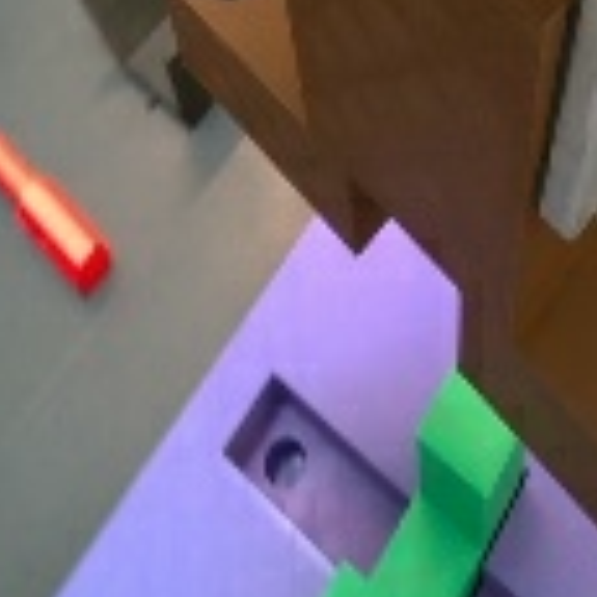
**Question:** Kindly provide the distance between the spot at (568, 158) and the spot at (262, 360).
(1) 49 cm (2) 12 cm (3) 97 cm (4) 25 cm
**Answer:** 4

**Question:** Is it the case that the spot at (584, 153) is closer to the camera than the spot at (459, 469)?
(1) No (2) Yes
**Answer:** 2

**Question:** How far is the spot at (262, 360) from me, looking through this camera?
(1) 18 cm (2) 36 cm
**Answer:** 2

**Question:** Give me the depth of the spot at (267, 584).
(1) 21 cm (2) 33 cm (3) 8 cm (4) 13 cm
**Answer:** 2

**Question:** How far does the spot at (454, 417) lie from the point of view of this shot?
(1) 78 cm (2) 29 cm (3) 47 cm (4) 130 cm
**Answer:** 2

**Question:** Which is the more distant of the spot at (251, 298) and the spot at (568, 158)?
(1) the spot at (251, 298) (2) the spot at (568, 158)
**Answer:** 1

